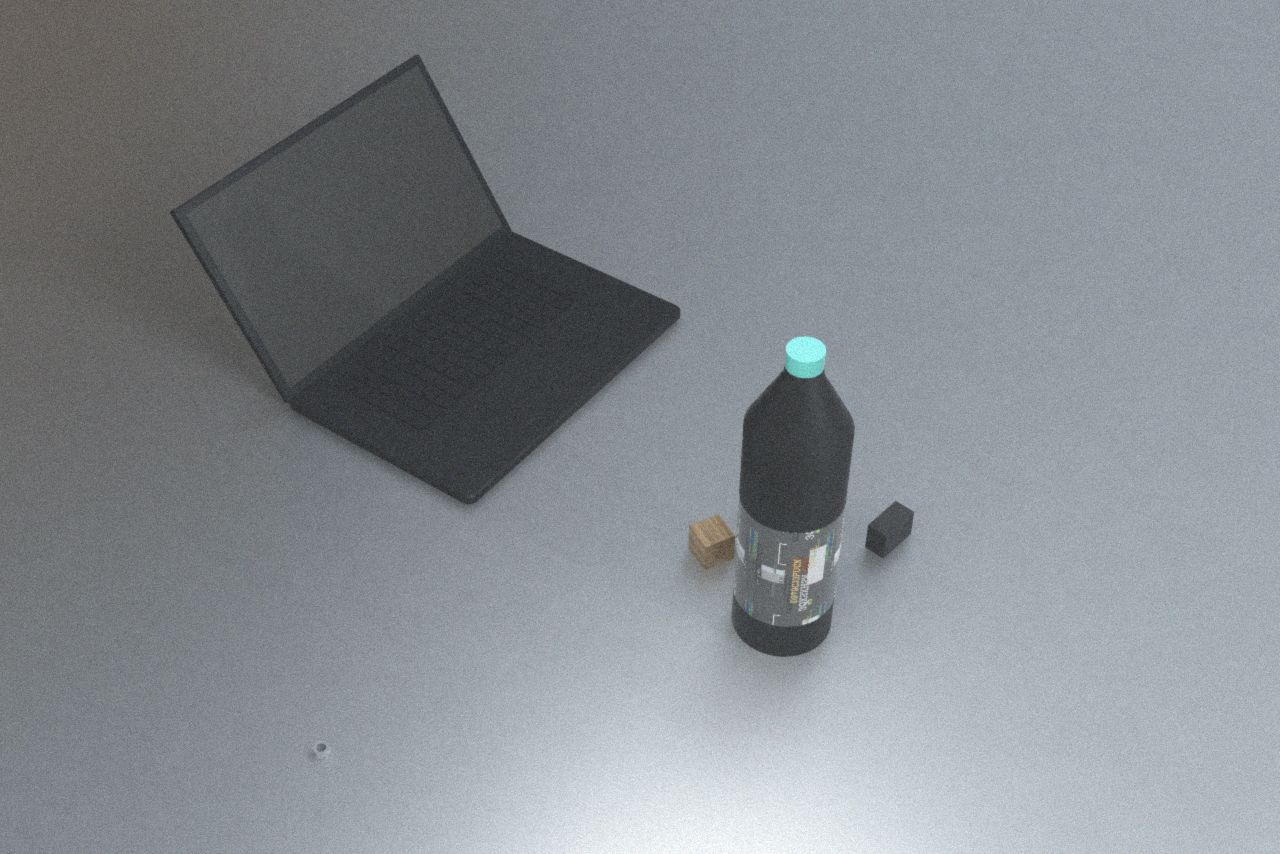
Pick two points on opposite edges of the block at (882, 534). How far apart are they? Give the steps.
Real size ≈ 5.3 cm
Opposite edges: (867, 548), (911, 510)
Size in pixels = √((911 − 867)² + (548 − 510)²) = 58 px
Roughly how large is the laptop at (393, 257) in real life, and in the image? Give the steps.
Real size ≈ 40.2 cm
Opposite edges: (285, 138), (552, 432)
Size in pixels = √((552 − 285)² + (432 − 138)²) = 397 px
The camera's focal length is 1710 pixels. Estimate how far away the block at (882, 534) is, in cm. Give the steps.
Distance from the camera = focal length × real size / size in pixels = 1710 × 5.3 / 58 = 156.3 cm
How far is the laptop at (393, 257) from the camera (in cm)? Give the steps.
Distance from the camera = focal length × real size / size in pixels = 1710 × 40.2 / 397 = 173.2 cm
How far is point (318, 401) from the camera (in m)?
1.70
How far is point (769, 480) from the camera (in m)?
1.34
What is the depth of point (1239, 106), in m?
2.12
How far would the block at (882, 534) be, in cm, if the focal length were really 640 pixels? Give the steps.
Distance from the camera = focal length × real size / size in pixels = 640 × 5.3 / 58 = 58.5 cm
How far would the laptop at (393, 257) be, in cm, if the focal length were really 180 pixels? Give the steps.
Distance from the camera = focal length × real size / size in pixels = 180 × 40.2 / 397 = 18.2 cm
